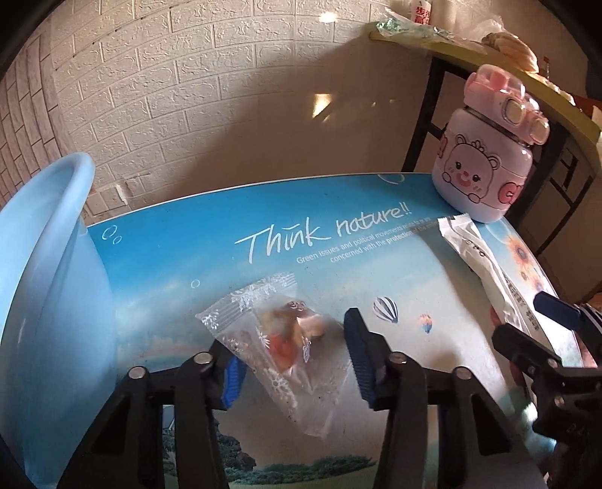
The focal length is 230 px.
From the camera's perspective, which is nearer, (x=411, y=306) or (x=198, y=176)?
(x=411, y=306)

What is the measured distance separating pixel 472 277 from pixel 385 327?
0.095 meters

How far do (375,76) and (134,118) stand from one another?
2.243 ft

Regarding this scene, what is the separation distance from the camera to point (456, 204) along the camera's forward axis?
193 millimetres

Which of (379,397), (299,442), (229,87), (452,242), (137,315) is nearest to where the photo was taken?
(379,397)

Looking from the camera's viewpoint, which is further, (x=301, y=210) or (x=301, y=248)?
(x=301, y=210)

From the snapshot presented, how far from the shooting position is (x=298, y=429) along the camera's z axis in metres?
0.090

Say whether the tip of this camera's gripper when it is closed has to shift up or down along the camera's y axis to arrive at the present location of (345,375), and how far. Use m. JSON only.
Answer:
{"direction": "down", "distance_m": 0.028}

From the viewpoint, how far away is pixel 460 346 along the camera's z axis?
0.115 metres

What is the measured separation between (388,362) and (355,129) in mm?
718

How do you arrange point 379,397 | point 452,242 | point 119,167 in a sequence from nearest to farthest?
point 379,397 < point 452,242 < point 119,167

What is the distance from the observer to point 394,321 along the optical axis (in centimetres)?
12.9

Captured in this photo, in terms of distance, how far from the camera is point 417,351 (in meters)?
0.116

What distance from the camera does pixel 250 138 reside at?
0.591m

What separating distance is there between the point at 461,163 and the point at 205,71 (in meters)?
0.579

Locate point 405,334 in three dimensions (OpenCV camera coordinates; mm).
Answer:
(63, 48, 123)

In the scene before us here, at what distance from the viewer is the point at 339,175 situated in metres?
0.226

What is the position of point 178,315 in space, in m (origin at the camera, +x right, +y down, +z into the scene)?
(-0.076, 0.038, 0.127)

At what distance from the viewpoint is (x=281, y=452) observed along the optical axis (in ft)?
0.268

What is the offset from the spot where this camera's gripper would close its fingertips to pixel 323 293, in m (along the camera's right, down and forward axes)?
(0.014, -0.011, 0.010)

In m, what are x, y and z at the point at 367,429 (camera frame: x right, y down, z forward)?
(0.034, 0.088, 0.089)

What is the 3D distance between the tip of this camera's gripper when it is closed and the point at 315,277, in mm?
29

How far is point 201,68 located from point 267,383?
2.084 feet

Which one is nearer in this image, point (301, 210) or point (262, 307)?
point (262, 307)

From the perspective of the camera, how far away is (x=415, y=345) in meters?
0.118

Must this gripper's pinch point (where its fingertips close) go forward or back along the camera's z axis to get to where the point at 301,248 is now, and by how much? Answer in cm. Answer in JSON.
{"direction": "forward", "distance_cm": 3.3}

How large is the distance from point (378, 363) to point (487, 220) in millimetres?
214
